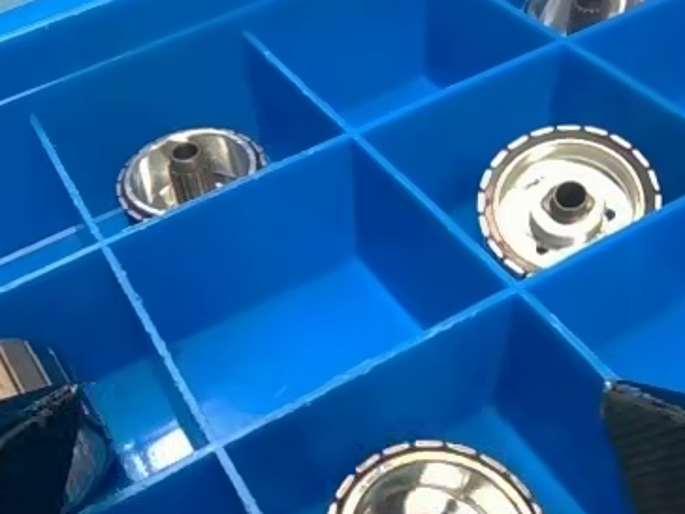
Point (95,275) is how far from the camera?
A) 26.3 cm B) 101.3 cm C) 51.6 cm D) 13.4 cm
D) 13.4 cm
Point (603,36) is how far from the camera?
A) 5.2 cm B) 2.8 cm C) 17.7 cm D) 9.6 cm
C) 17.7 cm
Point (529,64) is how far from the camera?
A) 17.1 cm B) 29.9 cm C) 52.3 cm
A) 17.1 cm
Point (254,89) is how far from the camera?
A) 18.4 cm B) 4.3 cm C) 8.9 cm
A) 18.4 cm
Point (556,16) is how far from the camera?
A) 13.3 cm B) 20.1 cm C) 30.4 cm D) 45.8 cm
B) 20.1 cm
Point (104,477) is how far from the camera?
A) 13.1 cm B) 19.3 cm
A) 13.1 cm
